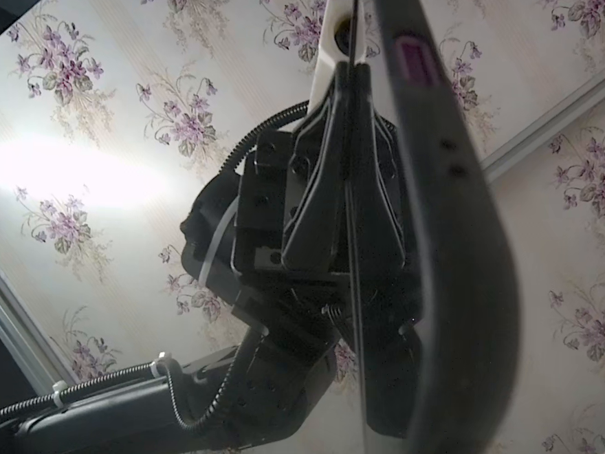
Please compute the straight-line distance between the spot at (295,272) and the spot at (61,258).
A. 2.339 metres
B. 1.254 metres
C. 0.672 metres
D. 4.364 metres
C.

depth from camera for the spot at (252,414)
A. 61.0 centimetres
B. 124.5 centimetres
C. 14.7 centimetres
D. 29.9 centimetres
D.

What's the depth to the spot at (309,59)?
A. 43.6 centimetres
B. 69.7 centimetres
B.

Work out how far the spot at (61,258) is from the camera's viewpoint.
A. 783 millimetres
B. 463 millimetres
A.

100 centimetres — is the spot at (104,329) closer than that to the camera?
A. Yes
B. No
A.

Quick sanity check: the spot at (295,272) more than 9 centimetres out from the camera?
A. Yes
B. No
A.

